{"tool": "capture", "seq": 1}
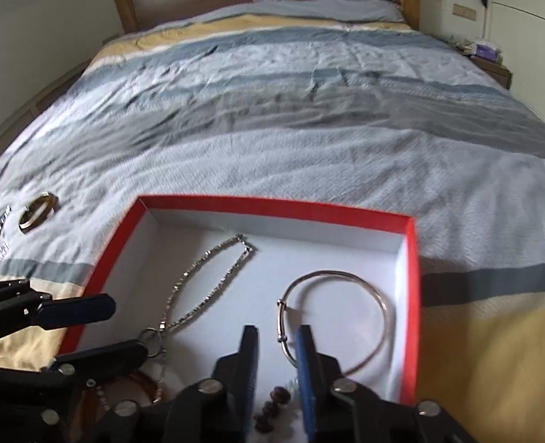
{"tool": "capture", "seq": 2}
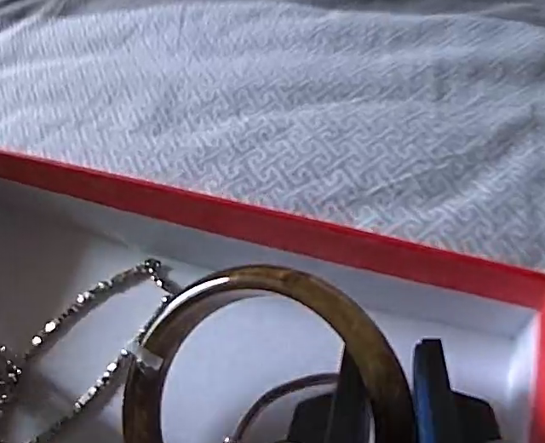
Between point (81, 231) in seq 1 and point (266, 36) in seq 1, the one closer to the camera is point (81, 231) in seq 1.
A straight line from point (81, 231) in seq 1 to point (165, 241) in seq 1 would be 12.6 centimetres long.
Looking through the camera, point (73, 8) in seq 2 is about 29.0 centimetres away.
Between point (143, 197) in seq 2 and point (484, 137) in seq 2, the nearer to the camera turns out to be point (143, 197) in seq 2.
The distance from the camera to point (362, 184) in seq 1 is 22.8 centimetres.
